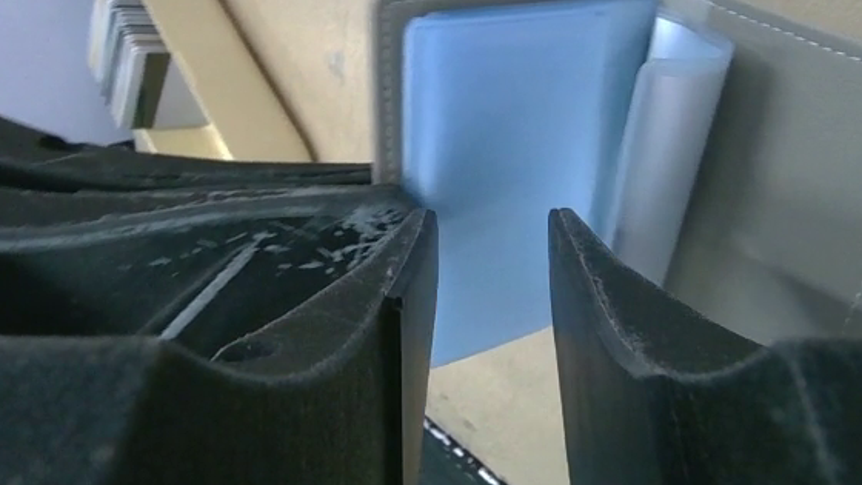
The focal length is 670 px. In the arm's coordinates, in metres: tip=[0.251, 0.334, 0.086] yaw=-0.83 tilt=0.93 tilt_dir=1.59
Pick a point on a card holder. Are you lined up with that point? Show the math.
Card holder: at (838, 119)
Where the gripper would land, going straight down: (522, 208)
Offset right in the picture: about 0.049 m
Offset up in the picture: about 0.021 m
Picture right, in the arm's axes = (cos(yaw), sin(yaw)) = (cos(-0.83), sin(-0.83)) = (0.675, -0.738)
Picture up, in the arm's axes = (-sin(yaw), cos(yaw)) = (0.738, 0.675)
Move = offset right * picture right + offset up * picture up = 0.049 * (0.675, -0.738) + 0.021 * (0.738, 0.675) = (0.049, -0.022) m
Target = tip + move = (0.251, 0.334) + (0.049, -0.022) = (0.300, 0.312) m
Distance to move = sqrt(0.049^2 + (-0.022)^2) = 0.054 m
Lined up (within 0.02 m)? 0.054 >= 0.02, so no
